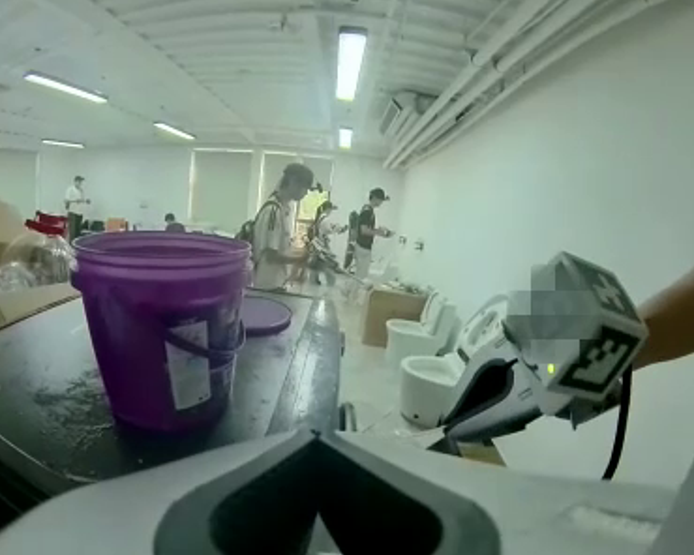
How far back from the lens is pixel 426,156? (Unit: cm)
roughly 415.7 centimeters

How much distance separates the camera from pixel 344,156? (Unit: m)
roughly 4.364 meters

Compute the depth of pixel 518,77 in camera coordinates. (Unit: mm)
roughly 1655 millimeters

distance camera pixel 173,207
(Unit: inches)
roughly 153.3 inches

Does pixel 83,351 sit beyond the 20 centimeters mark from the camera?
yes

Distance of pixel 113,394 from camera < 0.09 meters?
no

